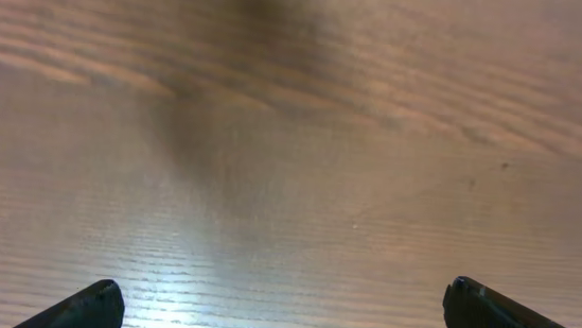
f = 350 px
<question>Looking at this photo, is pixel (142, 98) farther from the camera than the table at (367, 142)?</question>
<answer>no</answer>
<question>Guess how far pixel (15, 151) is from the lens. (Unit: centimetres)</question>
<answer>22.4</answer>
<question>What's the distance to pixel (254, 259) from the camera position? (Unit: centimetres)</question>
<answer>25.8</answer>
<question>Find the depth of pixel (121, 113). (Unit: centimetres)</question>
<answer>24.1</answer>
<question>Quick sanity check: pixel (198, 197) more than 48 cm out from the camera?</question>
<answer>no</answer>
